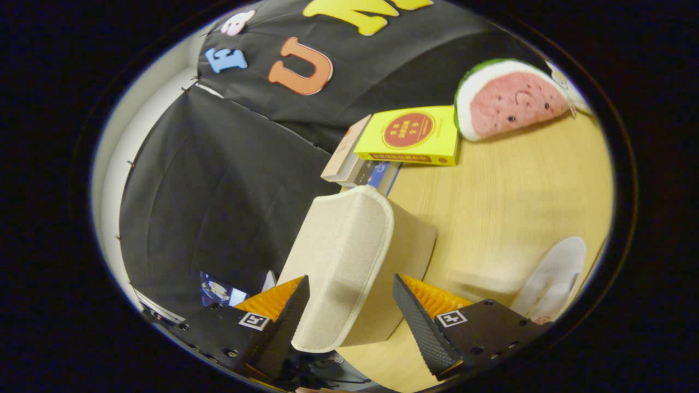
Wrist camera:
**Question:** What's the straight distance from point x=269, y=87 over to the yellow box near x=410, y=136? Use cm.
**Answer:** 79.8 cm

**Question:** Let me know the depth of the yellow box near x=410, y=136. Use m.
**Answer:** 0.361 m

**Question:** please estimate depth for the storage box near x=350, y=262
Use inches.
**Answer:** 6.6 in

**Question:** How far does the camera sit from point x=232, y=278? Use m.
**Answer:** 0.772 m

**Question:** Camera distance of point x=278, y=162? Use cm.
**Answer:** 91.1 cm

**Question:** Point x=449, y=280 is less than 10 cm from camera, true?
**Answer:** no

